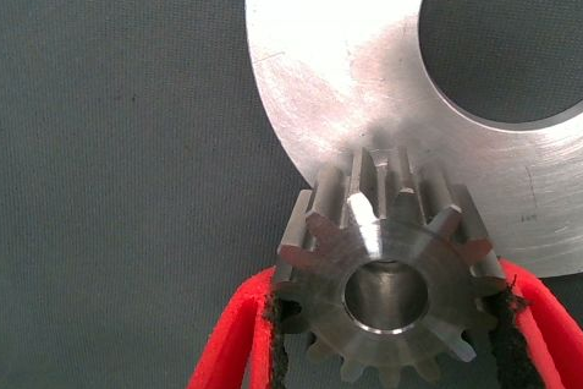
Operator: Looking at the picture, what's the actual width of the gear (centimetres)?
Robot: 4.0 centimeters
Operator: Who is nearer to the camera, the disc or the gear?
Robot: The gear
